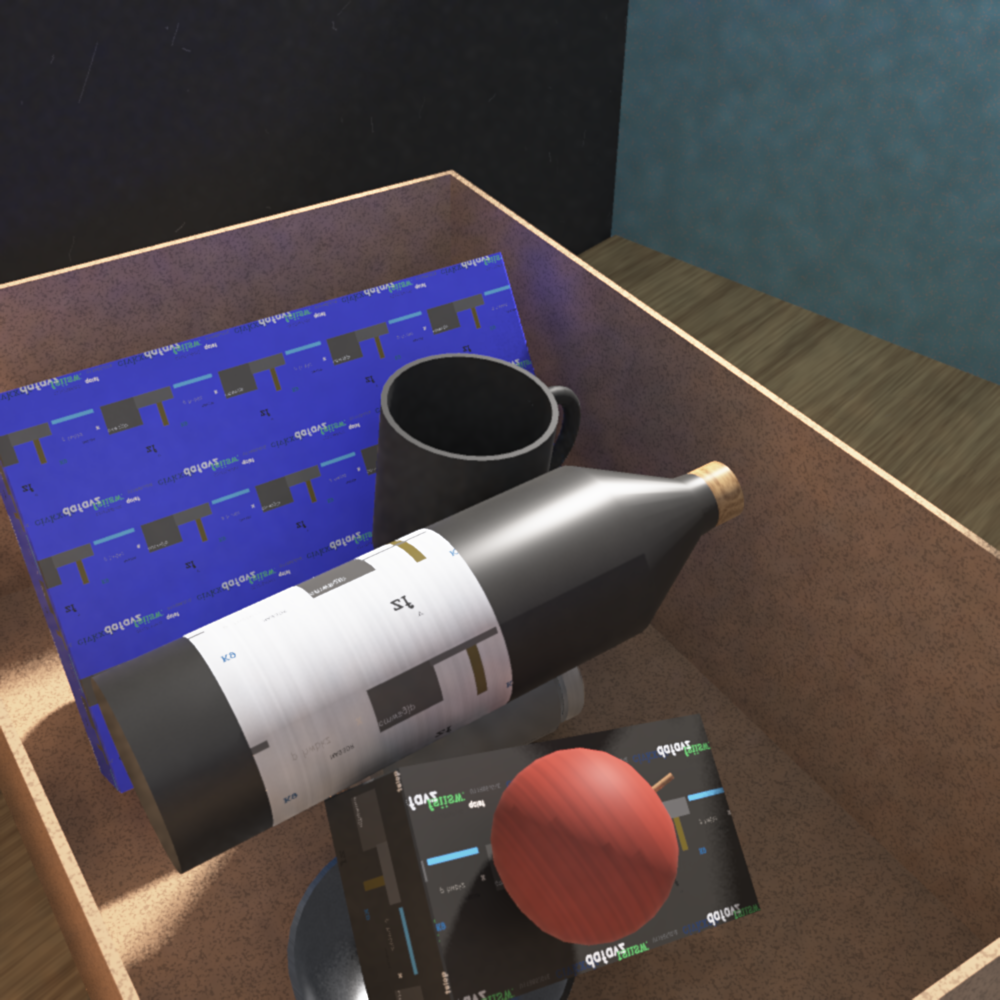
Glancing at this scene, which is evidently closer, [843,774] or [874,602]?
[874,602]

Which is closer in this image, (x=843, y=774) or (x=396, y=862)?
(x=396, y=862)

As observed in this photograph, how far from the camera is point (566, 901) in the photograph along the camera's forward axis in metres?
0.46

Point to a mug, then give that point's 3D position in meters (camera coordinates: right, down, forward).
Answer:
(466,424), at (-0.019, -0.042, 0.710)

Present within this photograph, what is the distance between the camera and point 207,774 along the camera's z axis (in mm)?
492

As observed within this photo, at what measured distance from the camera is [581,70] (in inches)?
44.48

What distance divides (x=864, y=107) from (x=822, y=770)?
0.57m

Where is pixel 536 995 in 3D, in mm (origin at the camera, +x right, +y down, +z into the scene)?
(17, 237, 614)

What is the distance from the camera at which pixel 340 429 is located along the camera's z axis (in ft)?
2.35

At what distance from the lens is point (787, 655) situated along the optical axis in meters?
0.72

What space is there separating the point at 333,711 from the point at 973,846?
340 mm

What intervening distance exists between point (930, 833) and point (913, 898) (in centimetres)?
4.0

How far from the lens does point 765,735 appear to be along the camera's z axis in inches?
30.12

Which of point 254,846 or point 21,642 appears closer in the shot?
point 254,846

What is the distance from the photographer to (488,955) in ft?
1.62

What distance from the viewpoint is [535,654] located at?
21.87 inches

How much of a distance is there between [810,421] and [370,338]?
24.9cm

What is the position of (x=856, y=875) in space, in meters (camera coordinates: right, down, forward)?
(0.192, 0.202, 0.689)
